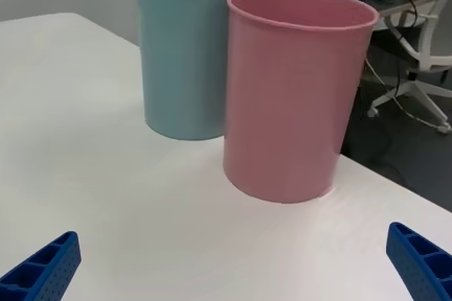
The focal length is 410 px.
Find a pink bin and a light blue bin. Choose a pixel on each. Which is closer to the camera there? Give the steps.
Pink bin: at (293, 74), depth ≈ 40.8 cm
Light blue bin: at (182, 21), depth ≈ 50.7 cm
Depths: 40.8 < 50.7
Closer to the camera: pink bin
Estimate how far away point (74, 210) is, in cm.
46.4
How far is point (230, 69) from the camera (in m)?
0.465
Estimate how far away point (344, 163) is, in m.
0.581
